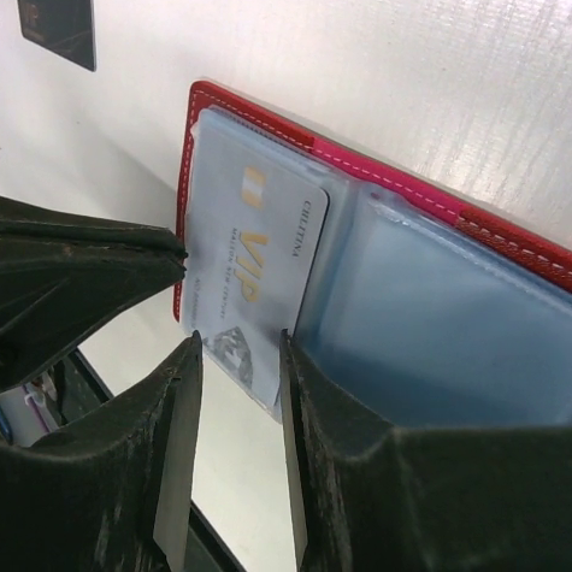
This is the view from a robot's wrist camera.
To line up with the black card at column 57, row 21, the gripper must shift left.
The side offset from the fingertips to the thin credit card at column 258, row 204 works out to 0.006 m right.
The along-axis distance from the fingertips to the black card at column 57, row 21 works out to 0.158 m.
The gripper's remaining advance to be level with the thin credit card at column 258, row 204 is 0.029 m.
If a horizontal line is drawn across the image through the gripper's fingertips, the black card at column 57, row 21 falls above it.
